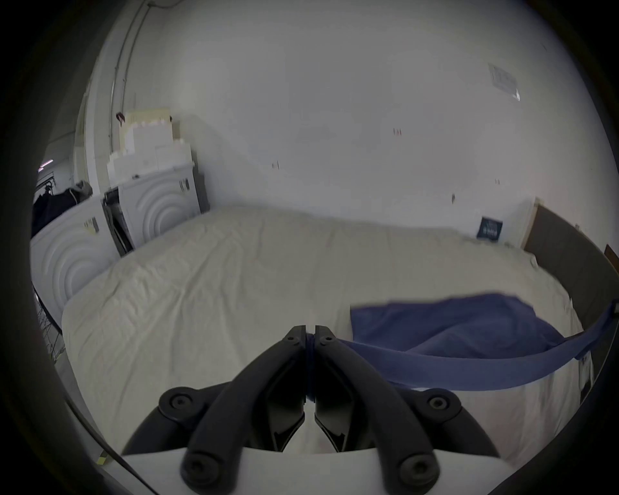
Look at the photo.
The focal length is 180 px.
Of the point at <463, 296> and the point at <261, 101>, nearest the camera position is the point at <463, 296>.
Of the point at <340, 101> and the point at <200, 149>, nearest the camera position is the point at <340, 101>.
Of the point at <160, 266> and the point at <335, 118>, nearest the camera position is the point at <160, 266>.
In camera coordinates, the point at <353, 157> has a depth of 32 inches.
